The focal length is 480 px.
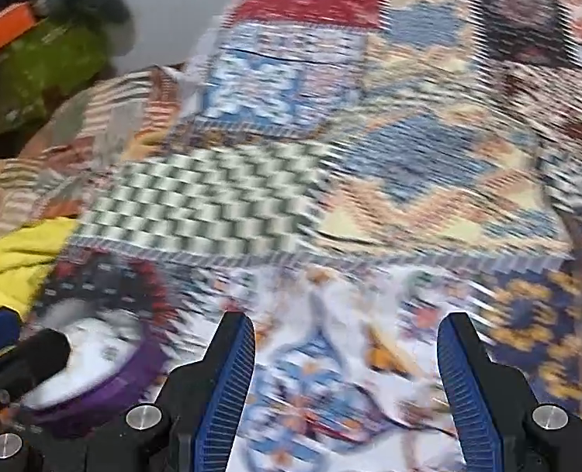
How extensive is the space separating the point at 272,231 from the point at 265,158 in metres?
0.079

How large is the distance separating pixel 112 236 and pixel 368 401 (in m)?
0.263

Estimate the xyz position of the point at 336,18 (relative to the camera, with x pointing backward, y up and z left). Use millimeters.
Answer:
(-676, 331, -64)

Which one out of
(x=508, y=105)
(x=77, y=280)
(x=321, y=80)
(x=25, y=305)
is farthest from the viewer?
(x=321, y=80)

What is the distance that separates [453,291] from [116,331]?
0.225m

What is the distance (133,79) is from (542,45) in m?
0.896

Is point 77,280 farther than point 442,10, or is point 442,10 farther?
point 442,10

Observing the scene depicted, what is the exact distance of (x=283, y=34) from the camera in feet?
2.183

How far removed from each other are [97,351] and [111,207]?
0.166 meters

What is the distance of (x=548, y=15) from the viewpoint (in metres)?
0.589

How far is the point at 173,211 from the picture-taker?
40.7 cm

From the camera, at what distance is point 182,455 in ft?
0.234

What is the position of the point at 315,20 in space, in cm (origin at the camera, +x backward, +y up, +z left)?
(-67.6, 32.6, -3.2)

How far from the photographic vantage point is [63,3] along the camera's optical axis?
54.47 inches

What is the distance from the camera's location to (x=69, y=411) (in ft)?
0.858

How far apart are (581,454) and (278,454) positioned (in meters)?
0.211

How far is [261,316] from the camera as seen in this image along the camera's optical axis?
32.6 centimetres

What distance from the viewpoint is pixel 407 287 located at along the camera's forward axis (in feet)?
0.945

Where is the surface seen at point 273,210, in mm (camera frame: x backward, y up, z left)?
(-353, 19, 13)

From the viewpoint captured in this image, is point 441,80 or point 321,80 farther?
point 321,80

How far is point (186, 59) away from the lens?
5.670 feet

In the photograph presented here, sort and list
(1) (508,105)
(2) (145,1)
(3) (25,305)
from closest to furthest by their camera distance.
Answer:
(3) (25,305) → (1) (508,105) → (2) (145,1)

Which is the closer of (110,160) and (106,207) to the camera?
(106,207)
